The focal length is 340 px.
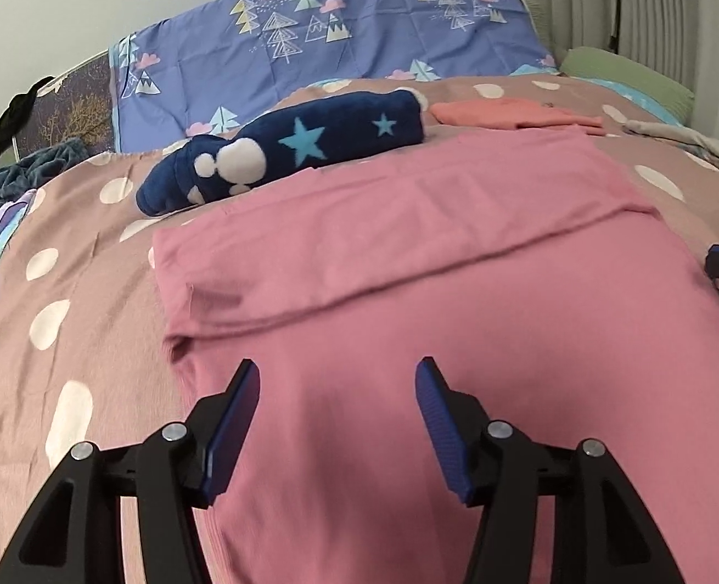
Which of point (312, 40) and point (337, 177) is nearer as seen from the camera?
point (337, 177)

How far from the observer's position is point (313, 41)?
783 mm

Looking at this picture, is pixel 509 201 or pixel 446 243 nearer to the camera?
pixel 446 243

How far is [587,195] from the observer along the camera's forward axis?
248 millimetres

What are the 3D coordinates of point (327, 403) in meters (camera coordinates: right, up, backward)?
(-0.015, -0.055, -0.160)

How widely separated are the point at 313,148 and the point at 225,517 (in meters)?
0.365

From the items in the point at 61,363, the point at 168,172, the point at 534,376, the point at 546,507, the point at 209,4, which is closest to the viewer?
the point at 546,507

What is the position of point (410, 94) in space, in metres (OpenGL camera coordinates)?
(0.065, 0.235, -0.353)

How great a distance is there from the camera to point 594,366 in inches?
5.91

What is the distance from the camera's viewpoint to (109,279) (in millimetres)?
274

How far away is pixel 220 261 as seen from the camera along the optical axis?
0.244 meters

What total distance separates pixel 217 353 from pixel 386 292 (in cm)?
10.9

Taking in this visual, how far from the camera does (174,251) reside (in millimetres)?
254

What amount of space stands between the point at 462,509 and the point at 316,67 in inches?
40.30

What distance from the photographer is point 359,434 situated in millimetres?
147

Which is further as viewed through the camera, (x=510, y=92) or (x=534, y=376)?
(x=510, y=92)

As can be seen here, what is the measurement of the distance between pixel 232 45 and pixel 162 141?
35.9cm

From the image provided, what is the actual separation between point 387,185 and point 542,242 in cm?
14.3

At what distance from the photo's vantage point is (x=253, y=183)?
1.251 ft

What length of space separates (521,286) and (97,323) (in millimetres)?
330

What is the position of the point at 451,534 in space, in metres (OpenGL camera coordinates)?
(0.039, -0.100, -0.109)

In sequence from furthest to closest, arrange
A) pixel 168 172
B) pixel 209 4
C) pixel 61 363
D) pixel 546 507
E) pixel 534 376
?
pixel 209 4 → pixel 168 172 → pixel 61 363 → pixel 534 376 → pixel 546 507

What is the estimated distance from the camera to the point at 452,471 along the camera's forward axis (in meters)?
0.075
